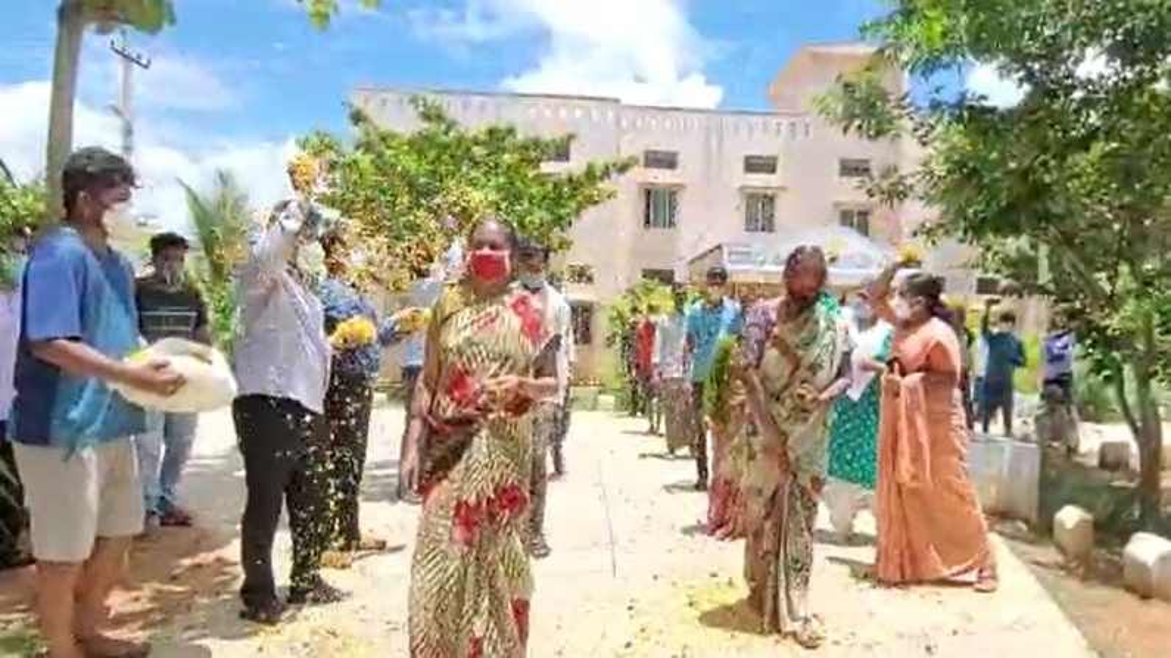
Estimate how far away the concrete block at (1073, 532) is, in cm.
731.6
